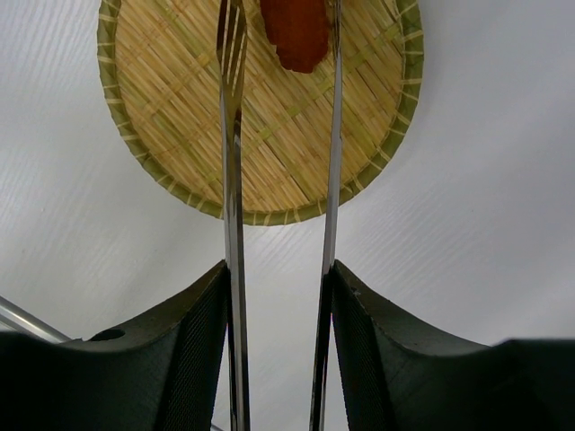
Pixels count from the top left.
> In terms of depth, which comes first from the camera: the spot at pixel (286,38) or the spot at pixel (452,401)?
Pretty sure it's the spot at pixel (452,401).
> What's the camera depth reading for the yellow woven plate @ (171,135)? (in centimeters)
Maybe 22 cm.
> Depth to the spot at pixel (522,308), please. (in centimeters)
The camera is 27 cm from the spot at pixel (522,308).
